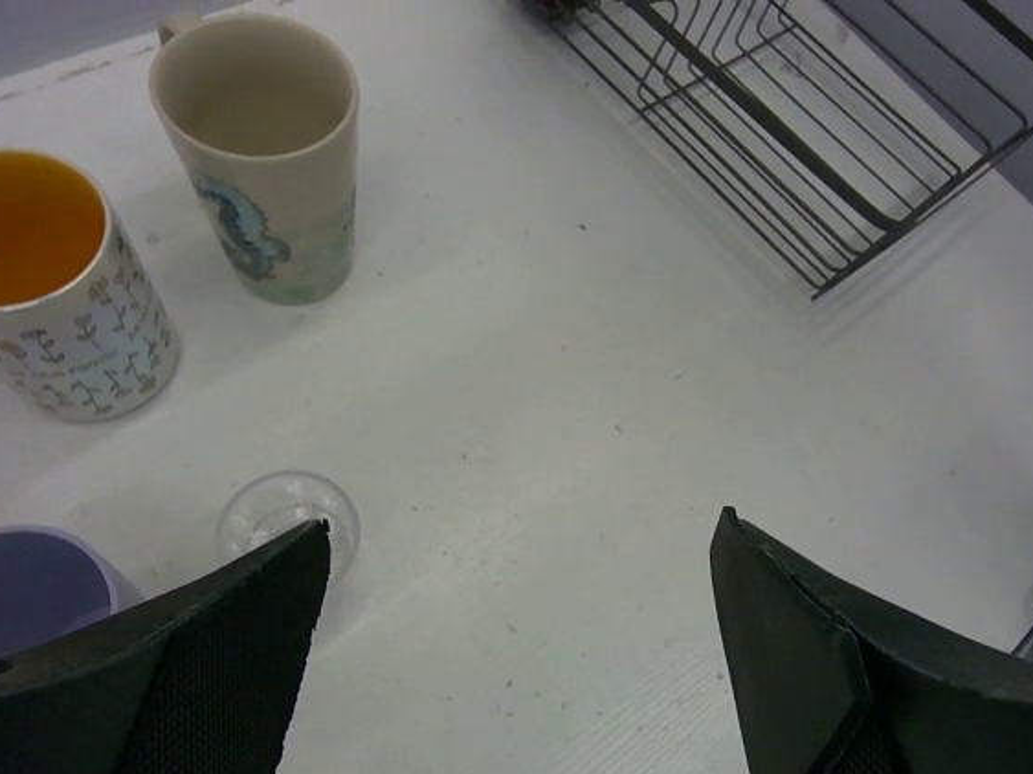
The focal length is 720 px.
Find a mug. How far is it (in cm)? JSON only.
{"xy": [255, 96], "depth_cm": 37.3}
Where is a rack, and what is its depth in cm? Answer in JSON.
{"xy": [833, 118], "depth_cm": 61.9}
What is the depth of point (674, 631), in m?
0.422
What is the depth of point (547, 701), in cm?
39.3
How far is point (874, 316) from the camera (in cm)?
54.7
